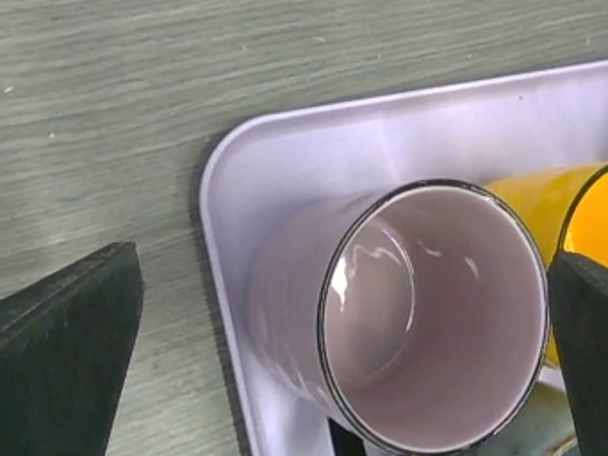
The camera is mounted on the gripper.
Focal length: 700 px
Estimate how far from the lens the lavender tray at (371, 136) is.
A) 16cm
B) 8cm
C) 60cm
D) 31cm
D
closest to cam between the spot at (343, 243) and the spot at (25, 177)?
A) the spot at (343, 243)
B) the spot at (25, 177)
A
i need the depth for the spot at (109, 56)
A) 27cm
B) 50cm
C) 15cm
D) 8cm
A
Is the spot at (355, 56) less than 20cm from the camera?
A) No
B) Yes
A
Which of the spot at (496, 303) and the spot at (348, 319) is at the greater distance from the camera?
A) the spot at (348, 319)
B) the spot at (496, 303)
A
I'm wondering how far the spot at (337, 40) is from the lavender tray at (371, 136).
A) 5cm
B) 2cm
A
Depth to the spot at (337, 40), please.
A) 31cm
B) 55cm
A
